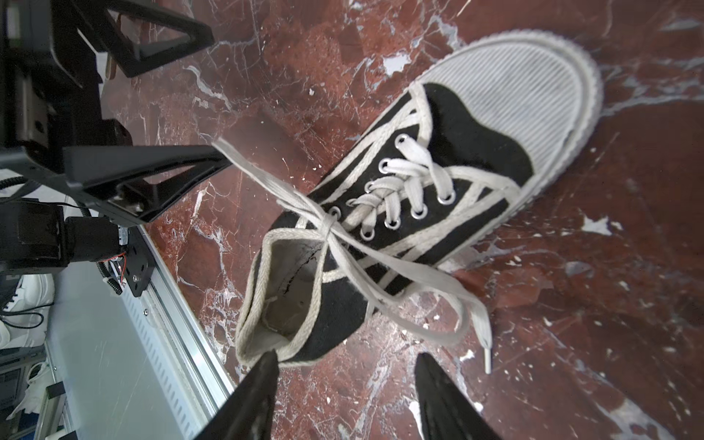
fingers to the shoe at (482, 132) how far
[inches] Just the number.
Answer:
4.7
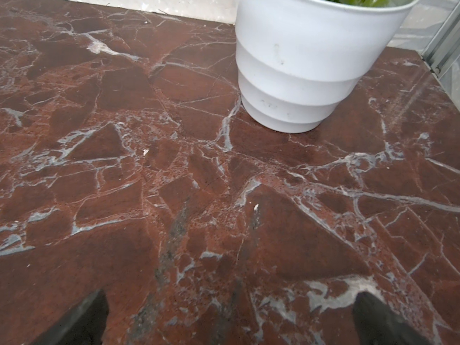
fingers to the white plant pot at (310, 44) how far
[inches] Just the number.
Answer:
5.8
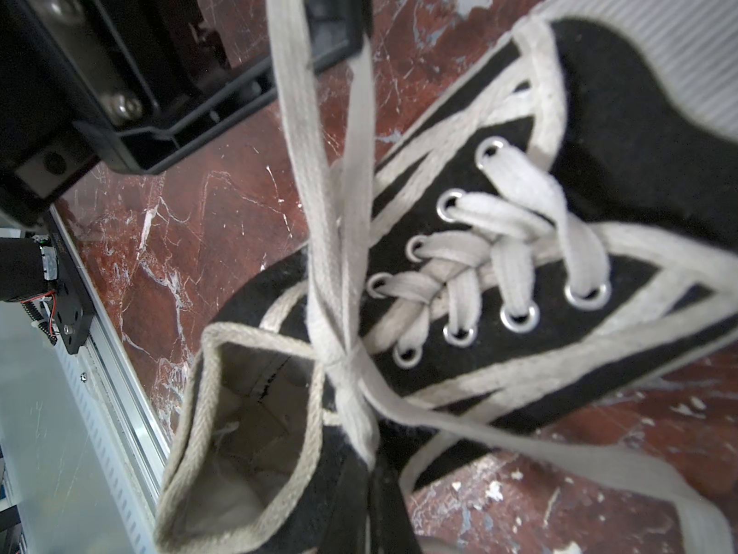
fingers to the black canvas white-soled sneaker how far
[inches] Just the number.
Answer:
2.8
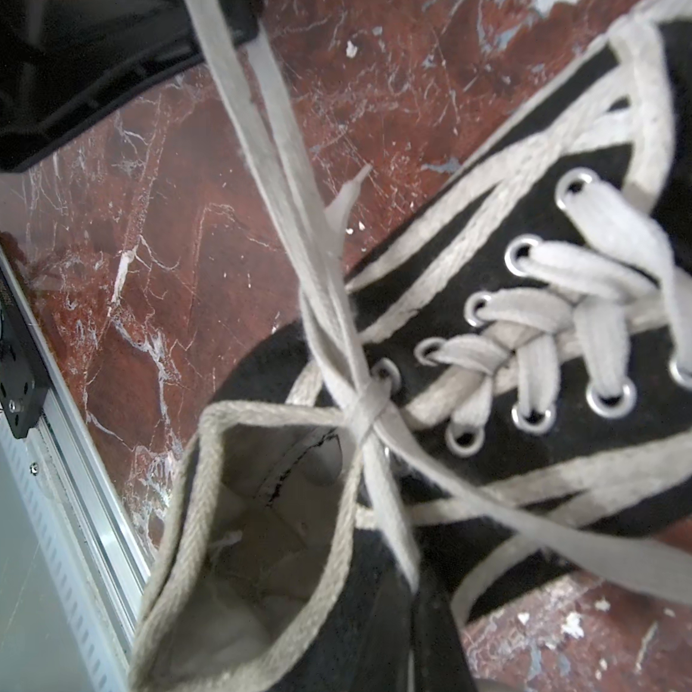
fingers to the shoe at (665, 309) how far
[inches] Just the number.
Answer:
3.0
